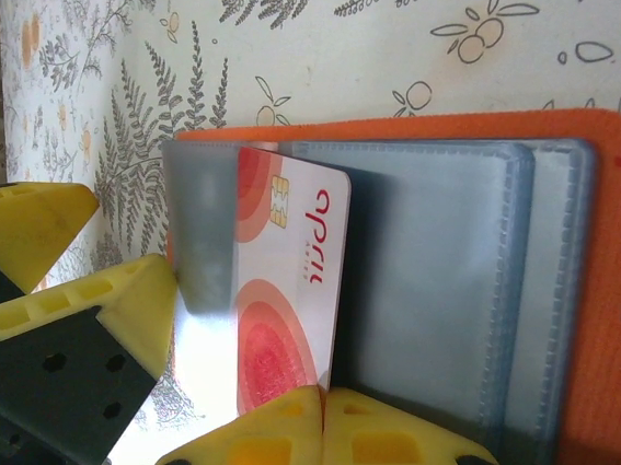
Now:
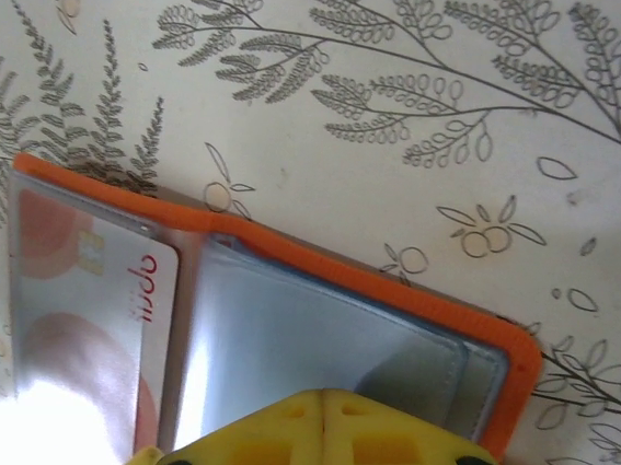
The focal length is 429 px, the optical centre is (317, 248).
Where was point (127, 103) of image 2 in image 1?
[206, 75]
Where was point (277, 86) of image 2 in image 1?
[298, 1]
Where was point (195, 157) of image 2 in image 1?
[249, 92]
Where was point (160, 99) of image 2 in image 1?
[225, 59]
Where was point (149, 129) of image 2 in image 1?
[220, 88]
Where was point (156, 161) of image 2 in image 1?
[225, 111]
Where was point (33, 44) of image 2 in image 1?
[155, 65]
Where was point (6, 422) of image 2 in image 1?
hidden
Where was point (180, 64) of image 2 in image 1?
[236, 24]
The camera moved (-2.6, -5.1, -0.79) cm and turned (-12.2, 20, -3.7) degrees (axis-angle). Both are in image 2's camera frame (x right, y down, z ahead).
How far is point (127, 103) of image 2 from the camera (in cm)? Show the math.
Match in image 1: (206, 75)
Lens distortion: small
With the camera's turn undone = (206, 75) rotated by (12.2, -20, 3.7) degrees = (11, -106)
Disparity in y = -106 - 103 = -209 px
Pixels from centre = -106 - 248 = -354 px
Depth = (focal length * move down - pixels from centre * move ahead) / disparity = (429 * (-5.1) - (-354) * (-0.79)) / (-209) = (-2187.9 - 279.66) / (-209) = -2467.56 / (-209) = 11.8 cm
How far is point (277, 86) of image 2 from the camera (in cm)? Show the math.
Match in image 1: (298, 1)
Lens distortion: small
With the camera's turn undone = (298, 1) rotated by (12.2, -20, 3.7) degrees = (145, -176)
Disparity in y = -176 - 86 = -262 px
Pixels from centre = -176 - 248 = -424 px
Depth = (focal length * move down - pixels from centre * move ahead) / disparity = (429 * (-5.1) - (-424) * (-0.79)) / (-262) = (-2187.9 - 334.96) / (-262) = -2522.86 / (-262) = 9.6 cm
